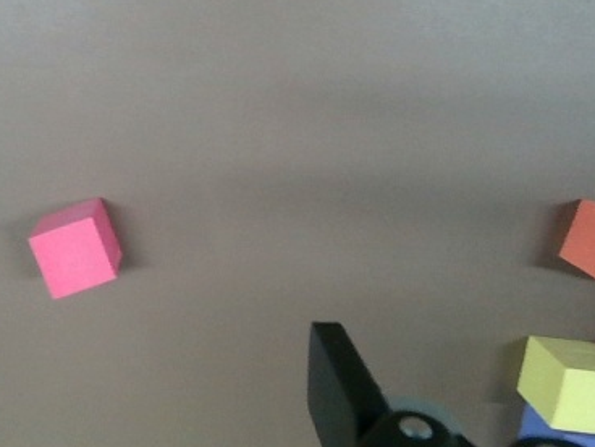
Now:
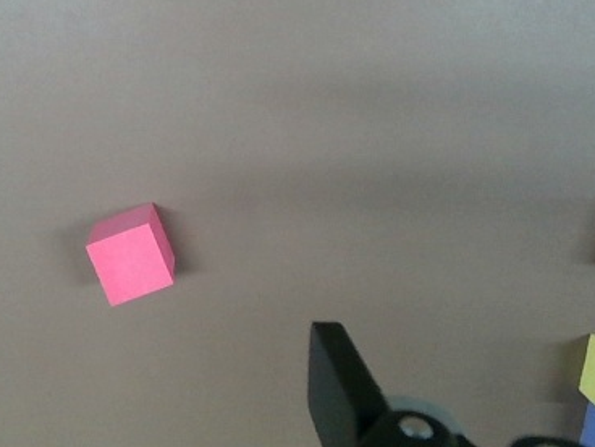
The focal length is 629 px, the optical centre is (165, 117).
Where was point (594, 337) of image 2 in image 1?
[532, 339]
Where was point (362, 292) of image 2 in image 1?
[307, 291]
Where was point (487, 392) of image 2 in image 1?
[428, 392]
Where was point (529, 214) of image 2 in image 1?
[472, 217]
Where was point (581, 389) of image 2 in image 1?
[518, 390]
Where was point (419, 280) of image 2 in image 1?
[363, 280]
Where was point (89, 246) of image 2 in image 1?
[32, 239]
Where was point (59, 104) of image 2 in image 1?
[7, 96]
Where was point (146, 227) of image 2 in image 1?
[90, 221]
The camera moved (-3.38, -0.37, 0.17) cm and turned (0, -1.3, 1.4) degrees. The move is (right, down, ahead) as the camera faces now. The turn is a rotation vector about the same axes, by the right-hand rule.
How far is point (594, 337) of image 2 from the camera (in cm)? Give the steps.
Match in image 1: (532, 339)
Lens distortion: small
With the camera's turn undone = (532, 339) rotated by (0, 1.3, -1.4) degrees = (557, 333)
Disparity in x = 557 − 594 = -37 px
Pixels from centre = 557 − 165 = 392 px
Depth = (focal length × move right − pixels from centre × move ahead) ÷ disparity = (629 × (-3.38) − 392 × 0.17) ÷ (-37) = (-2126.02 − 66.64) ÷ (-37) = -2192.66 ÷ (-37) = 59.3 cm
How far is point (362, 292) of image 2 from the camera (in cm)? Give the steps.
Match in image 1: (307, 291)
Lens distortion: small
With the camera's turn undone = (307, 291) rotated by (0, 1.3, -1.4) degrees = (326, 288)
Disparity in x = 326 − 362 = -36 px
Pixels from centre = 326 − 165 = 161 px
Depth = (focal length × move right − pixels from centre × move ahead) ÷ disparity = (629 × (-3.38) − 161 × 0.17) ÷ (-36) = (-2126.02 − 27.37) ÷ (-36) = -2153.39 ÷ (-36) = 59.8 cm
